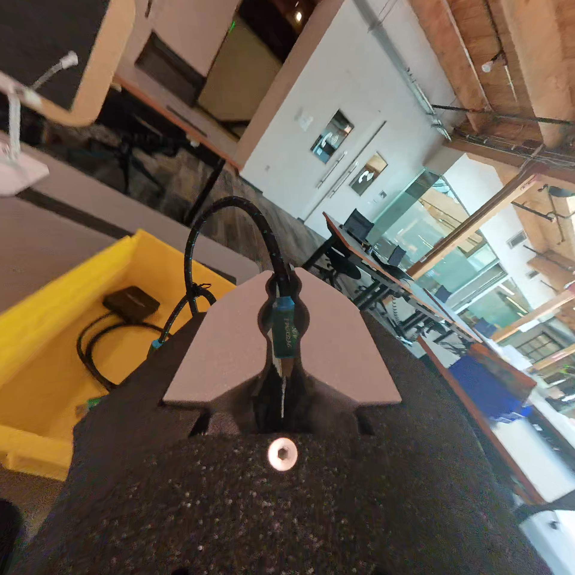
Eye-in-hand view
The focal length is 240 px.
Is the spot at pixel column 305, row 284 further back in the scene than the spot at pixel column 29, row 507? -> No.
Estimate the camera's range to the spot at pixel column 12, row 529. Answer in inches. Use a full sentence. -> Looking through the camera, the spot at pixel column 12, row 529 is about 7.3 in away.
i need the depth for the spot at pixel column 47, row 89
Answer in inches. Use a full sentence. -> From where the picture was taken, the spot at pixel column 47, row 89 is about 14.0 in away.
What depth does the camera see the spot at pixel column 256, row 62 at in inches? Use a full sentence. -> The picture puts the spot at pixel column 256, row 62 at a depth of 190.8 in.
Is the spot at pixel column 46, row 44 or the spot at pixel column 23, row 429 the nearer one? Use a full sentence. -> Of the spot at pixel column 46, row 44 and the spot at pixel column 23, row 429, nearest the camera position is the spot at pixel column 23, row 429.
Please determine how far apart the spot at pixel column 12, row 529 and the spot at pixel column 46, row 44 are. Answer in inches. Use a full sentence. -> A straight line from the spot at pixel column 12, row 529 to the spot at pixel column 46, row 44 would be 22.1 in long.
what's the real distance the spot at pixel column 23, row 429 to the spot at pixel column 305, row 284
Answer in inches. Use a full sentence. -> In the real scene, the spot at pixel column 23, row 429 and the spot at pixel column 305, row 284 are separated by 12.5 in, point to point.
